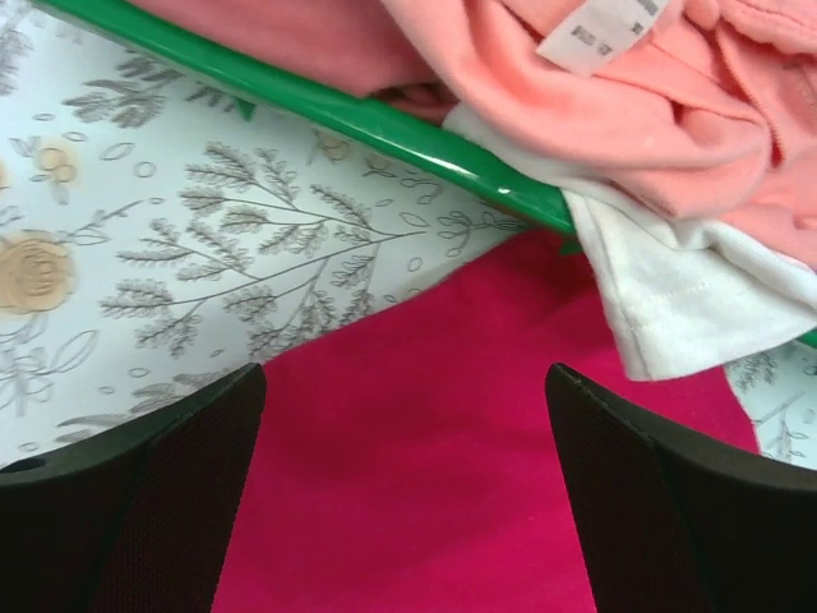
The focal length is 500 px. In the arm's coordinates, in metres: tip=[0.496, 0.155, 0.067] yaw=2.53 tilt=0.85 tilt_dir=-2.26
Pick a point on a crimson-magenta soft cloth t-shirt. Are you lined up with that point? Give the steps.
Crimson-magenta soft cloth t-shirt: at (434, 511)
Where the gripper would land if lowered straight down: (395, 358)
Error right in the image: about 0.016 m
Error up in the image: about -0.062 m
Image right, in the arm's axes = (cos(yaw), sin(yaw)) = (cos(2.53), sin(2.53)) = (-0.819, 0.574)
Image up, in the arm's axes = (-sin(yaw), cos(yaw)) = (-0.574, -0.819)
Move = error right * image right + error up * image up = 0.016 * (-0.819, 0.574) + (-0.062) * (-0.574, -0.819) = (0.022, 0.060) m
New position = tip + move = (0.496, 0.155) + (0.022, 0.060) = (0.518, 0.215) m
Length of the move = sqrt(0.022^2 + 0.060^2) = 0.064 m
Lined up (within 0.02 m)? 0.064 >= 0.02, so no
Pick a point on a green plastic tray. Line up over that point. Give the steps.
Green plastic tray: at (383, 123)
Where the gripper would land if lowered straight down: (395, 358)
Error right in the image: about -0.007 m
Error up in the image: about 0.069 m
Image right, in the arm's axes = (cos(yaw), sin(yaw)) = (cos(2.53), sin(2.53)) = (-0.819, 0.574)
Image up, in the arm's axes = (-sin(yaw), cos(yaw)) = (-0.574, -0.819)
Move = error right * image right + error up * image up = -0.007 * (-0.819, 0.574) + 0.069 * (-0.574, -0.819) = (-0.034, -0.061) m
New position = tip + move = (0.496, 0.155) + (-0.034, -0.061) = (0.462, 0.094) m
Length of the move = sqrt((-0.034)^2 + (-0.061)^2) = 0.070 m
Lined up already (within 0.02 m)? 0.070 >= 0.02, so no
